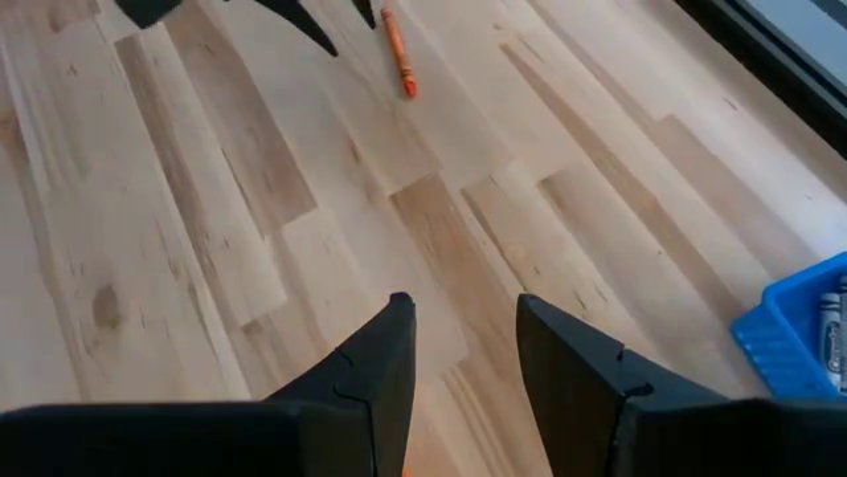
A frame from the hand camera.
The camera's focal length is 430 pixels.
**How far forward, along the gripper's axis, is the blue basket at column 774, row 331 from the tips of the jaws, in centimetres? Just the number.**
8.4

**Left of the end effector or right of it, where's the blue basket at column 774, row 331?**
right

